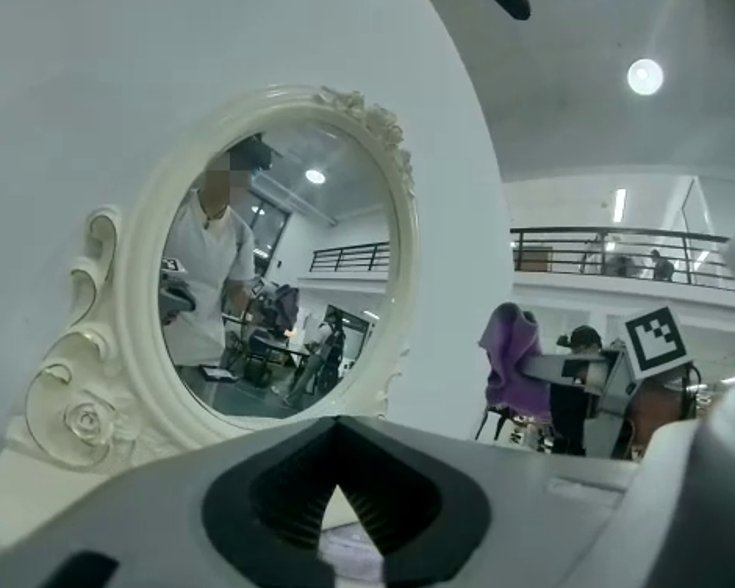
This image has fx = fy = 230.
Of the point at column 164, row 125 and the point at column 452, row 105, the camera is farther from the point at column 452, row 105.
The real-world distance between the point at column 277, row 200 and the point at column 452, row 105 is approximately 0.871 m.
Of the two, the point at column 277, row 200 and the point at column 369, row 257, the farther is the point at column 369, row 257.
The distance from the point at column 380, row 182 to the point at column 369, row 257 is 0.174 m.
Between the point at column 244, row 258 and the point at column 380, row 182, the more distant from the lens is the point at column 380, row 182.
From where the picture was taken, the point at column 335, row 124 is about 0.384 m away.
The real-world distance between the point at column 164, row 125 and the point at column 244, row 258 is approximately 0.212 m.
